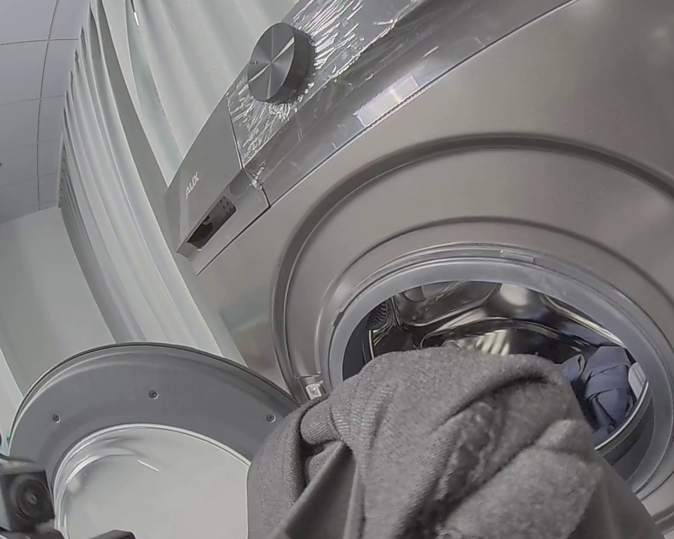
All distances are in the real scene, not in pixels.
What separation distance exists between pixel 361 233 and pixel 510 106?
13.7 centimetres

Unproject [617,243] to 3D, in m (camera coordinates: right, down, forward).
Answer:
(0.155, -0.014, 0.132)

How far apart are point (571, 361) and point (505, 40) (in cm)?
46.6

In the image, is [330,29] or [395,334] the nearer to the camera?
[330,29]

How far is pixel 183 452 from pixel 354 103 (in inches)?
14.58

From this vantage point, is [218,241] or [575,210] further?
[218,241]

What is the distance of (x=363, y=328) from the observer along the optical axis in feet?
0.943

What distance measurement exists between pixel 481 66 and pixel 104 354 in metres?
0.418

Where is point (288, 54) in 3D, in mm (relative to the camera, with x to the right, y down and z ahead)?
(-36, -142, 183)

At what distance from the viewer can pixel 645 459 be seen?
0.146 m

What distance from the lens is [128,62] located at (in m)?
1.146

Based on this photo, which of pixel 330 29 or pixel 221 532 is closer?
pixel 330 29

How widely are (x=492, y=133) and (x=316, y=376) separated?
30.0 centimetres

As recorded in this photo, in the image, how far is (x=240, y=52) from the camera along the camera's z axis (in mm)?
822

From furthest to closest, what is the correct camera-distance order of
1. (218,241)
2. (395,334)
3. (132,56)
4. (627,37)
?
1. (132,56)
2. (395,334)
3. (218,241)
4. (627,37)

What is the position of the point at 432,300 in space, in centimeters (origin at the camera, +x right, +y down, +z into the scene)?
(17.4, 5.7, 54.9)

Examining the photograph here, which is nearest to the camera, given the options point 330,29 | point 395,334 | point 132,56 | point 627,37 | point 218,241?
point 627,37

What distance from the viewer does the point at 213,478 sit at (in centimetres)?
30.2

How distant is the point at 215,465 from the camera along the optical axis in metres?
0.305

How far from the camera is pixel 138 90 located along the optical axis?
1141mm

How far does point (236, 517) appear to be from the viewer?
30.0cm

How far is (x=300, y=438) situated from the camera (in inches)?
3.69

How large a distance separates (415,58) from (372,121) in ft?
0.152
